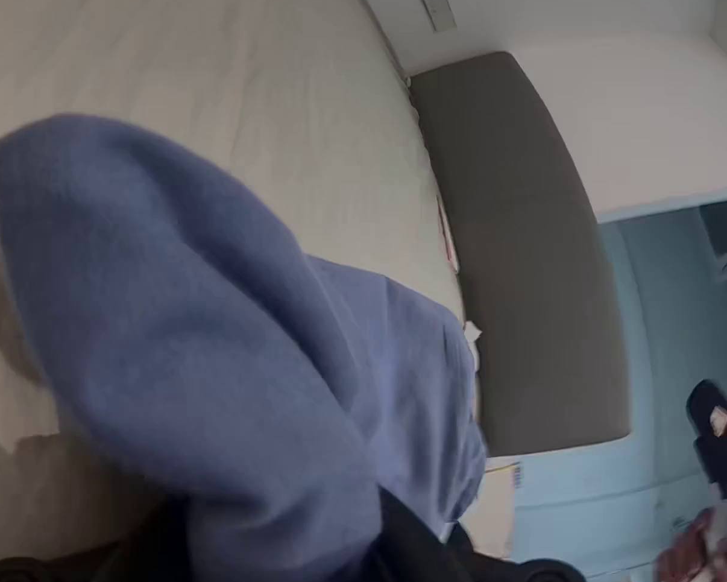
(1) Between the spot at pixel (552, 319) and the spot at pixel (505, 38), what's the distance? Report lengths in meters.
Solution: Approx. 1.141 meters.
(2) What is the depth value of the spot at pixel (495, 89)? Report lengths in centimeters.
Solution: Approx. 110.9 centimeters.
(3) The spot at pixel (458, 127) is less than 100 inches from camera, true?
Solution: Yes.
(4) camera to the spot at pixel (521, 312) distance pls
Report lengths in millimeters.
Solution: Approx. 966 millimeters.
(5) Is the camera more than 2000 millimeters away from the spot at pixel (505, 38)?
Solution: No.
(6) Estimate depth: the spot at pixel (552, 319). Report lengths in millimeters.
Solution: Approx. 923 millimeters.
